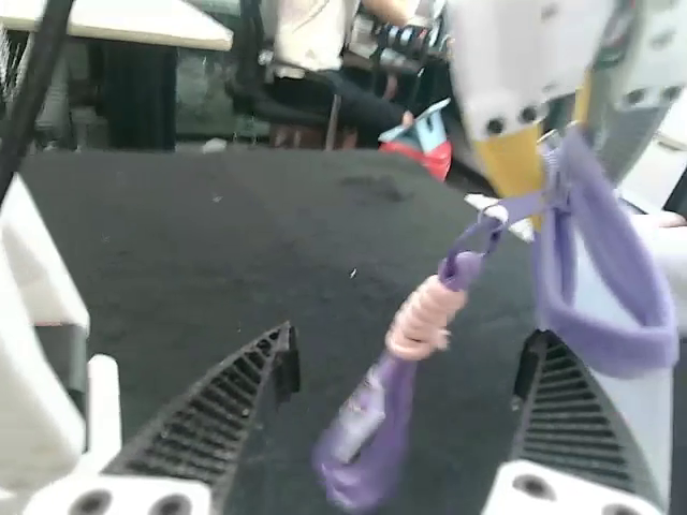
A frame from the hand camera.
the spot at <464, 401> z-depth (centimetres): 34.0
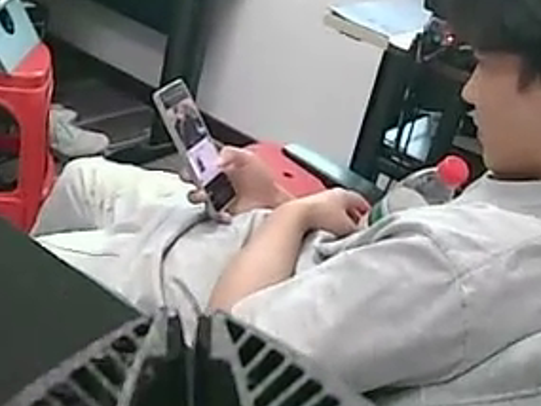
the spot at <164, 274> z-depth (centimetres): 102.6
